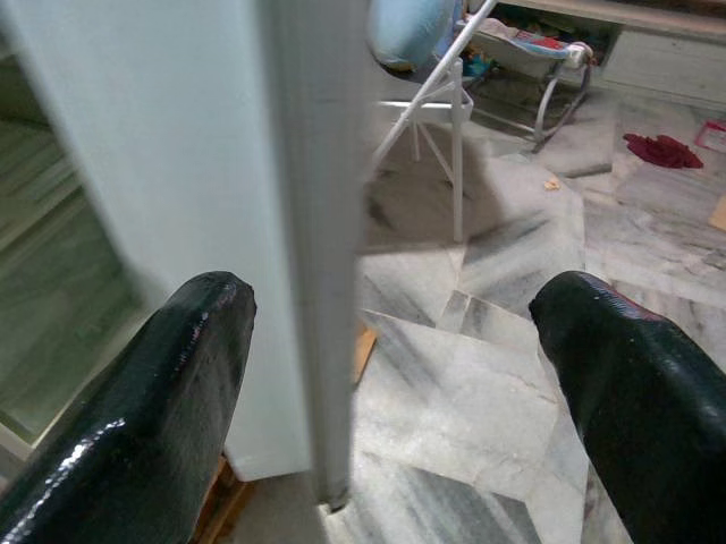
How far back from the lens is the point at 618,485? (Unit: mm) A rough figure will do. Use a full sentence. The camera's distance to the point at 618,485 comes out to 75 millimeters.
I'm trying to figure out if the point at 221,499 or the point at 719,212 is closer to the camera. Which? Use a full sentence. Looking at the point at 221,499 and the point at 719,212, the camera sits closer to the point at 221,499.
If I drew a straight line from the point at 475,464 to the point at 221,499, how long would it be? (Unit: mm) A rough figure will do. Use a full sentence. The direct distance between the point at 475,464 and the point at 221,499 works out to 458 millimeters.
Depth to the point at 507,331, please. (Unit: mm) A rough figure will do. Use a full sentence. The depth of the point at 507,331 is 1062 millimeters.
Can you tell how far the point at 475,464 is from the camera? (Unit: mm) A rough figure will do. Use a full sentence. The distance from the camera to the point at 475,464 is 854 millimeters.
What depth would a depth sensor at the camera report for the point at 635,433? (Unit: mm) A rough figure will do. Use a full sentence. From the viewpoint of this photo, the point at 635,433 is 70 millimeters away.
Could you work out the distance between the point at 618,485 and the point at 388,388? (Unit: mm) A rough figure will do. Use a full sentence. Between the point at 618,485 and the point at 388,388, the distance is 896 millimeters.
